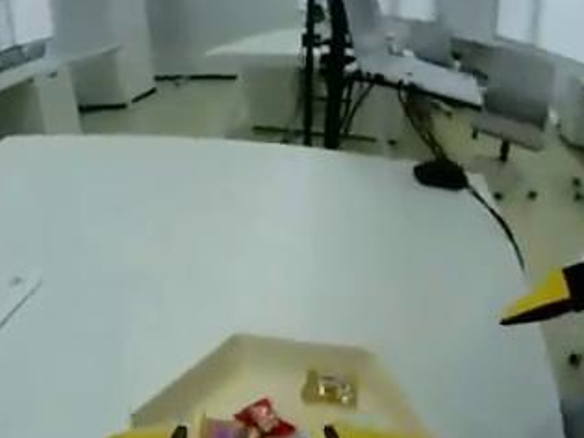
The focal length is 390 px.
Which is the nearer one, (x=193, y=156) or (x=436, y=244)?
(x=436, y=244)

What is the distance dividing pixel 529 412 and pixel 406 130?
305.4cm

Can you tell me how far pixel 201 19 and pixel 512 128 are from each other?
3604mm

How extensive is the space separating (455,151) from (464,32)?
6.269 feet

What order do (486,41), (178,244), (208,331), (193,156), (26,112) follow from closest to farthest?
(208,331), (178,244), (193,156), (26,112), (486,41)

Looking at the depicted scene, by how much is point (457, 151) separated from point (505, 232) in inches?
102.36

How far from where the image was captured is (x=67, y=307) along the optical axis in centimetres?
36.6

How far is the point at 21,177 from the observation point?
0.66m

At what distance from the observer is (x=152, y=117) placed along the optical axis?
3485mm

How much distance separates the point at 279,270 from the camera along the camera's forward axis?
0.43 m

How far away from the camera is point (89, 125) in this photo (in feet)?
11.20

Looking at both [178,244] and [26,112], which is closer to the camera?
[178,244]

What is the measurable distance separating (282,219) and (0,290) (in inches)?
15.01

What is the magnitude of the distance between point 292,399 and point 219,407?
5.8 centimetres

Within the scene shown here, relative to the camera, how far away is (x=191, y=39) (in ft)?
14.13

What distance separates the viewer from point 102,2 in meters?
3.32

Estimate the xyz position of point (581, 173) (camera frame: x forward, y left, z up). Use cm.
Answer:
(285.9, -266.3, 48.9)

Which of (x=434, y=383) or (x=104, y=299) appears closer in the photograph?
(x=434, y=383)

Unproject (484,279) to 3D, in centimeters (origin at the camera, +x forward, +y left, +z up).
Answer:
(43.0, -23.5, -6.7)

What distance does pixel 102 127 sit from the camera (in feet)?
10.94

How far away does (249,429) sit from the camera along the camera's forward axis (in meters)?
0.25

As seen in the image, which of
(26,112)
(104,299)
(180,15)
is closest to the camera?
(104,299)

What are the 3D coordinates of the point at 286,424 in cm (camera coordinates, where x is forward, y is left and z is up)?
(25.3, 0.1, -14.5)
